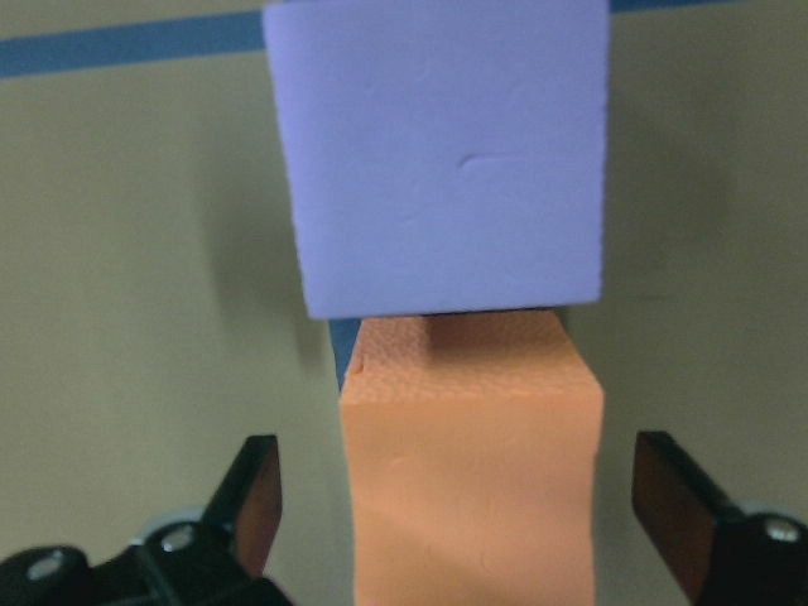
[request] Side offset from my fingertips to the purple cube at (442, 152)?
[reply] left 0.6 cm
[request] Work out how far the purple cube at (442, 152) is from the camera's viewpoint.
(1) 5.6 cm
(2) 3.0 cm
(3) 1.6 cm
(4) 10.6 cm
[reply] 4
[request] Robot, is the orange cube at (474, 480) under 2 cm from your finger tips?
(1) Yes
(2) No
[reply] 2
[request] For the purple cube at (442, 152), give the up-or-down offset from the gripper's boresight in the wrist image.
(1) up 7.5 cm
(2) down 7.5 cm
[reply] 1
